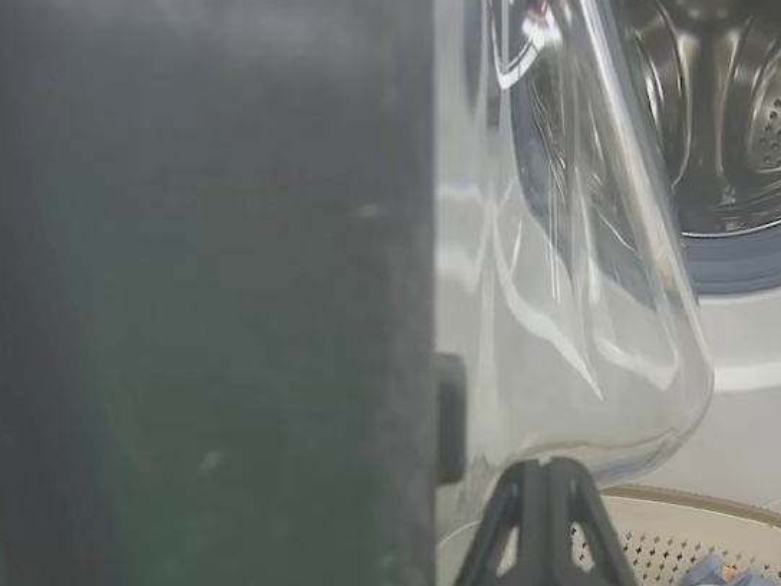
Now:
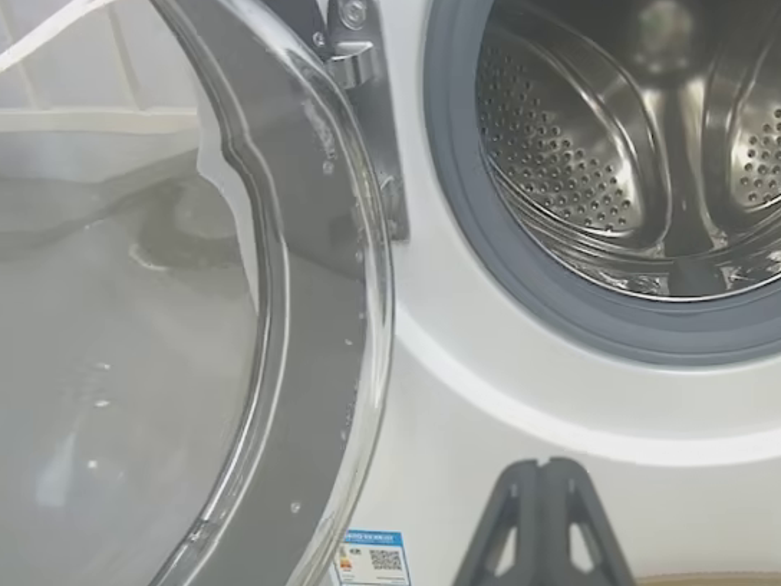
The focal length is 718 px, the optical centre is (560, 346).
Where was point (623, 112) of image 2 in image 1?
[657, 52]
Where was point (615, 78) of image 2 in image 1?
[654, 16]
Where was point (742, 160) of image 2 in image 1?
[764, 120]
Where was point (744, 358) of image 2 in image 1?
[720, 292]
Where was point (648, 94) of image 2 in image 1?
[683, 38]
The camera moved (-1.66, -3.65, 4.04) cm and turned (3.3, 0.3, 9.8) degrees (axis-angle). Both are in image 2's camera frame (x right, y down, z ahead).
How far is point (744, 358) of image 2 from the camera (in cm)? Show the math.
Same point in image 1: (720, 292)
Lens distortion: small
Without the rotation = (720, 292) rotated by (-3.3, -0.3, -9.8) degrees = (708, 307)
Shift in y = 307 - 358 = -51 px
Pixels from centre = 307 - 346 = -39 px
Depth = (focal length × move down - pixels from centre × move ahead) / shift = (718 × (-3.65) - (-39) × 4.04) / (-51) = (-2620.7 - (-157.56)) / (-51) = -2463.14 / (-51) = 48.3 cm
